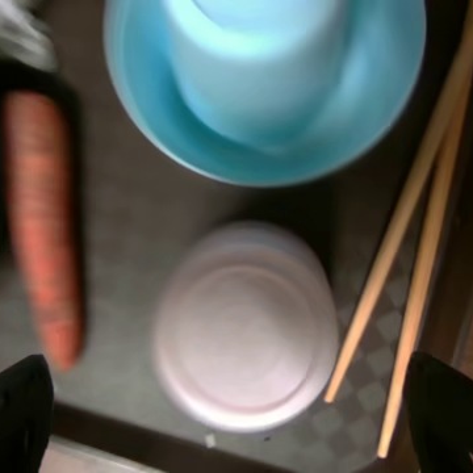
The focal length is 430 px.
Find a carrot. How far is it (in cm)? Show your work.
Location: (40, 196)
Opposite edges: (31, 92), (53, 362)
Size in pixels = √((53 - 31)² + (362 - 92)²) = 271 px
Physical size ≈ 12.7 cm
Depth = focal length × physical size / size in pixels = 430 × 12.7 / 271 = 20.2 cm
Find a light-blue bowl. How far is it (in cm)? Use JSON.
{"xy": [386, 21], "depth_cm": 16.2}
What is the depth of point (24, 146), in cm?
18.9
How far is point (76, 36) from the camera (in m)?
0.215
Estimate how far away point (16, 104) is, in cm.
19.0
